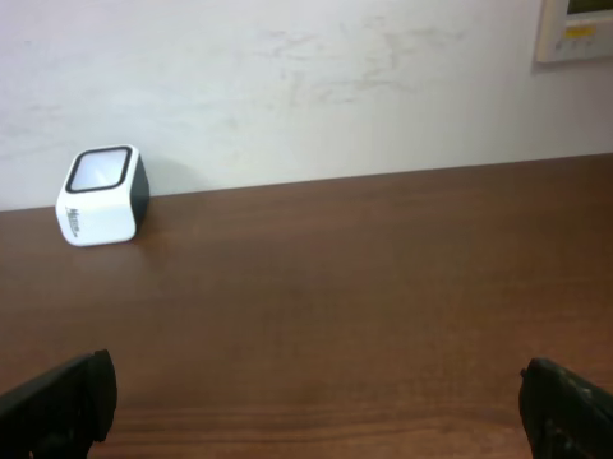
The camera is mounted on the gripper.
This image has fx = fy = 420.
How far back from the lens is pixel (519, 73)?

~0.554 m

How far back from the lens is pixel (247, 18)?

~0.518 m

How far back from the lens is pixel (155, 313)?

~0.392 m

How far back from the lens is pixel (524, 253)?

~0.418 m

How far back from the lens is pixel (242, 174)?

~0.624 m

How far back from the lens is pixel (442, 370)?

~0.302 m

